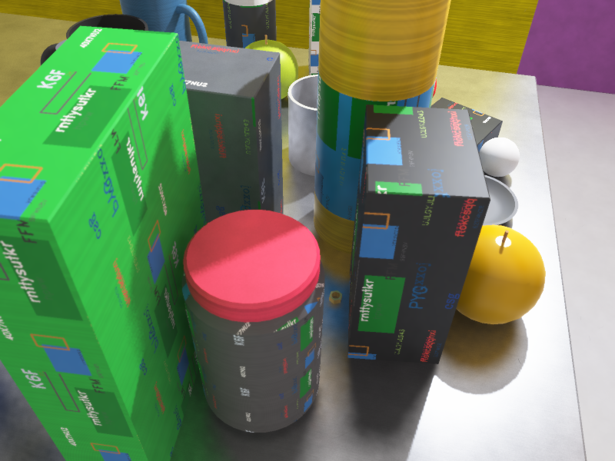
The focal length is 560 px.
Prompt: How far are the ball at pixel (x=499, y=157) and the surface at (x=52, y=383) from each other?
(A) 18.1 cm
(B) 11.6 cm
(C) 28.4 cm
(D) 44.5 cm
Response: D

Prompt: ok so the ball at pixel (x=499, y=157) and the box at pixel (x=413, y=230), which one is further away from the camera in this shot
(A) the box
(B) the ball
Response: B

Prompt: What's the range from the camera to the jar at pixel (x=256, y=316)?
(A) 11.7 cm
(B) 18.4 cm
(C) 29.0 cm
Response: C

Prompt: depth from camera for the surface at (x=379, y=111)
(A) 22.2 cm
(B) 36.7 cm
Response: B

